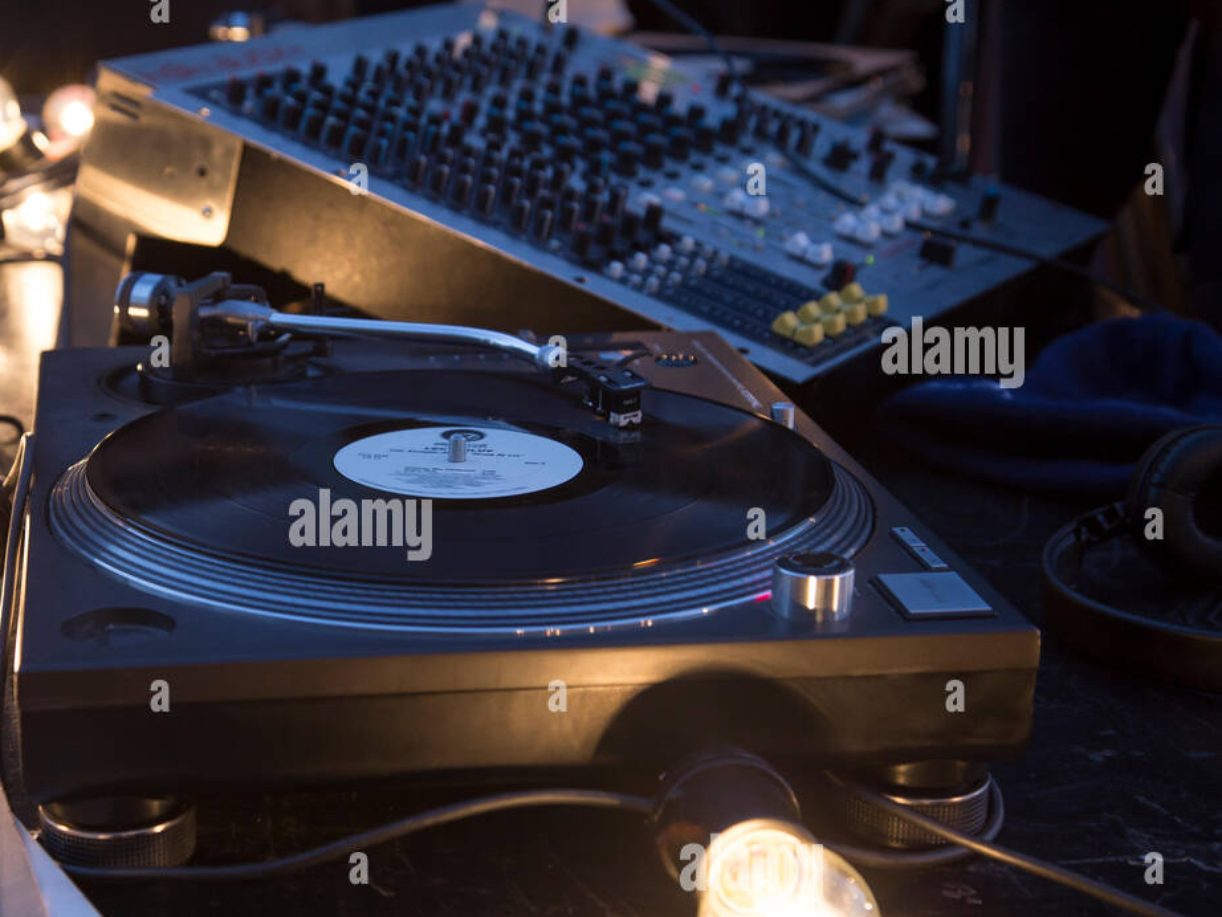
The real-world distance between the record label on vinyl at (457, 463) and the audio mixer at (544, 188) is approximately 0.38 m.
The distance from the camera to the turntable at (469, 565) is 0.83 m.
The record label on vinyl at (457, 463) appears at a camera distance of 0.93 m.
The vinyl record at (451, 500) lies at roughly 0.90 m from the camera.
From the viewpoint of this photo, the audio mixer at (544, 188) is 1.26 m away.
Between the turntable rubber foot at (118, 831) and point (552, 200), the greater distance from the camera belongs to point (552, 200).
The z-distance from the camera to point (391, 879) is 0.84 m.
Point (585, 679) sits 0.80 m from the camera.
